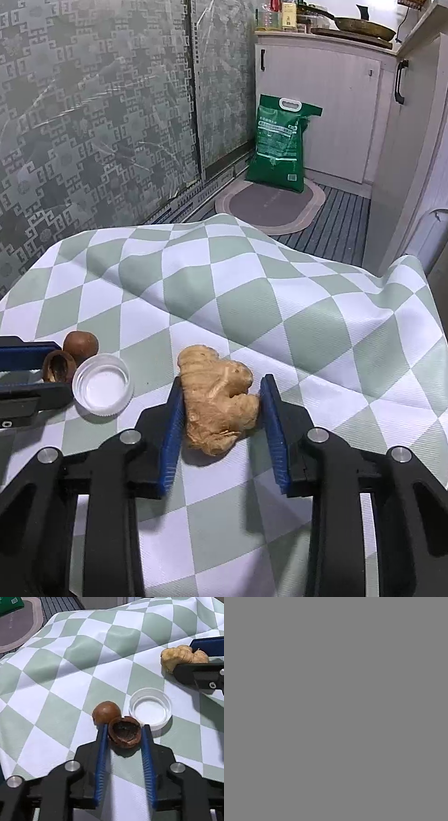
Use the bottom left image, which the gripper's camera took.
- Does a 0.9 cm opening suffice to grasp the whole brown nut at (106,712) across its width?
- no
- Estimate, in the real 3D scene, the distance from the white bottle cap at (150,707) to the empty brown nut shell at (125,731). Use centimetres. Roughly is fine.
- 3 cm
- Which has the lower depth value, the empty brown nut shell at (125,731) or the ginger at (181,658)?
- the empty brown nut shell
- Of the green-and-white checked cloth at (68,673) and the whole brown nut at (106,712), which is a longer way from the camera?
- the green-and-white checked cloth
